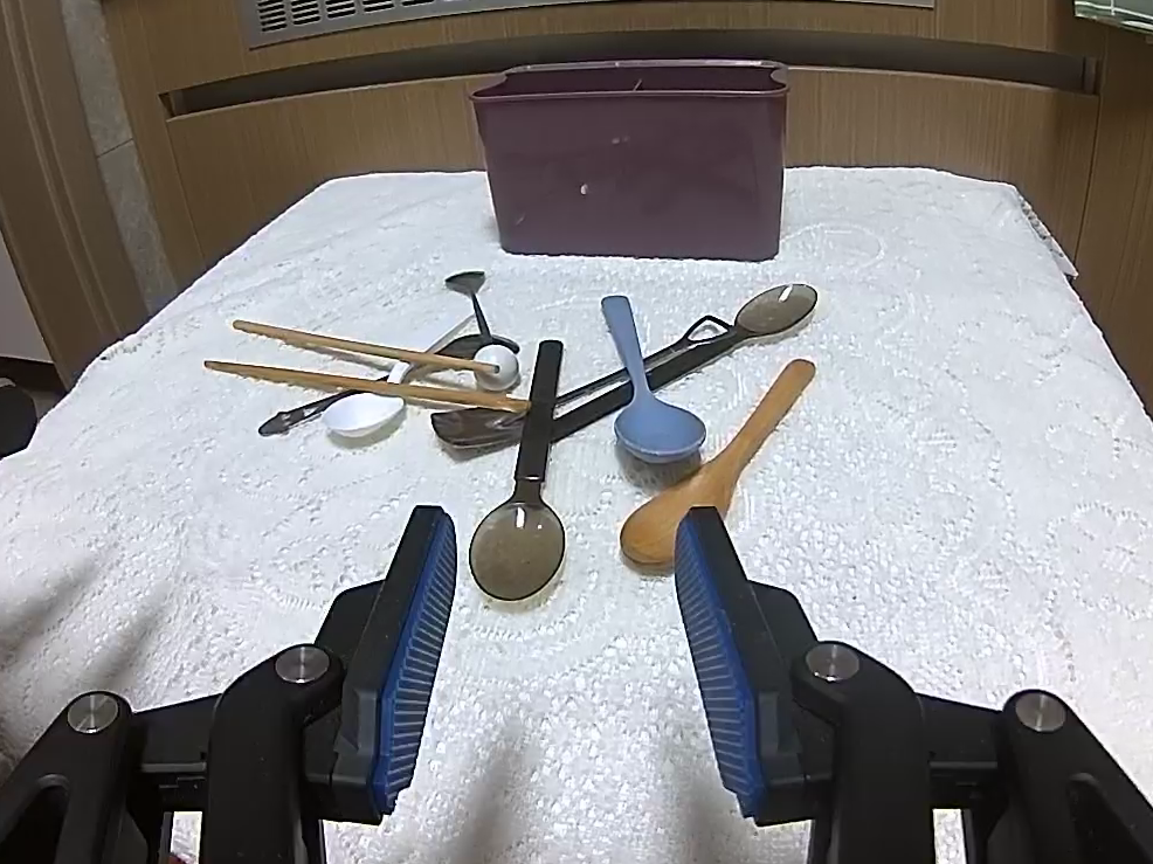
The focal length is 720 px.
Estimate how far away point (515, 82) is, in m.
0.461
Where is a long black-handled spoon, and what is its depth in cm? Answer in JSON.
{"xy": [720, 332], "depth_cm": 35.4}
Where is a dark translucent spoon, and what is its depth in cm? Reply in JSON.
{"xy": [522, 543], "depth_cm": 23.8}
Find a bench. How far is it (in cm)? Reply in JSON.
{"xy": [978, 484], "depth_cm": 24.2}
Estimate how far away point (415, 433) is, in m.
0.313
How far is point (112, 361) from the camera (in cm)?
39.0
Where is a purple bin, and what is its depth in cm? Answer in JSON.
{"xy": [635, 157], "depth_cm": 39.8}
